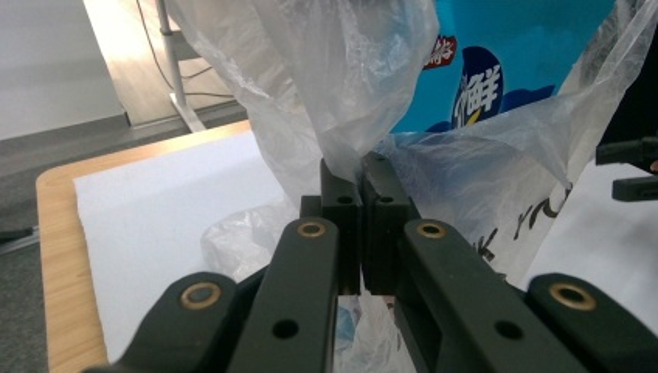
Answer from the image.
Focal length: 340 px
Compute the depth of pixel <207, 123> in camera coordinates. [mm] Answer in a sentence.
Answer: Looking through the camera, pixel <207, 123> is about 1700 millimetres away.
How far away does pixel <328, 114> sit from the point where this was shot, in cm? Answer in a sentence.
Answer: The z-distance from the camera to pixel <328, 114> is 10.0 centimetres.
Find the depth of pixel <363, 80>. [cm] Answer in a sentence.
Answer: From where the picture was taken, pixel <363, 80> is about 9.9 centimetres away.
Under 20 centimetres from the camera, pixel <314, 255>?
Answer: Yes
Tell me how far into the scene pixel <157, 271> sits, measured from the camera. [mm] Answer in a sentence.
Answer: From where the picture was taken, pixel <157, 271> is about 320 millimetres away.
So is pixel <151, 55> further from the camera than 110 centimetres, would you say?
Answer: Yes
